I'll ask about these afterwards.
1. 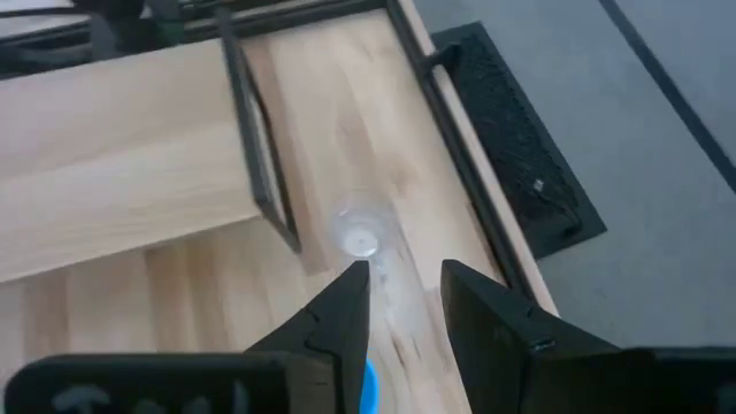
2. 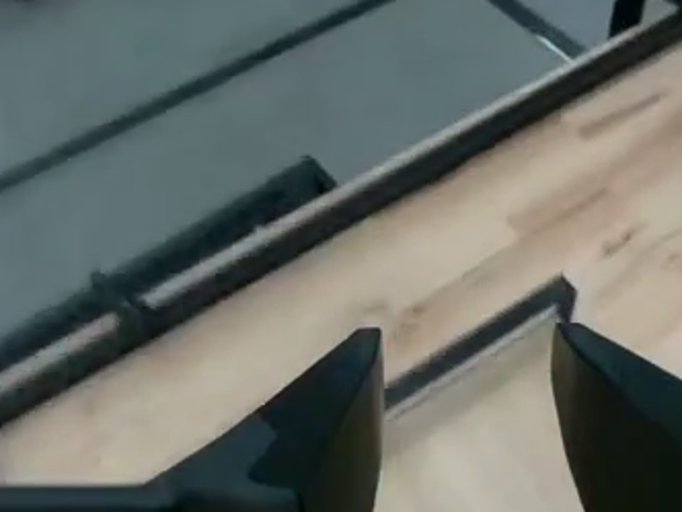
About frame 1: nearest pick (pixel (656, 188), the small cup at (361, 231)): The small cup at (361, 231)
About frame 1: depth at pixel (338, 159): 49 cm
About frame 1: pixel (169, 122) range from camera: 34 cm
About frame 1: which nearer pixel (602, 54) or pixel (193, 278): Pixel (193, 278)
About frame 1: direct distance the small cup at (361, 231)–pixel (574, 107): 147 cm
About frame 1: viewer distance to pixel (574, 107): 156 cm
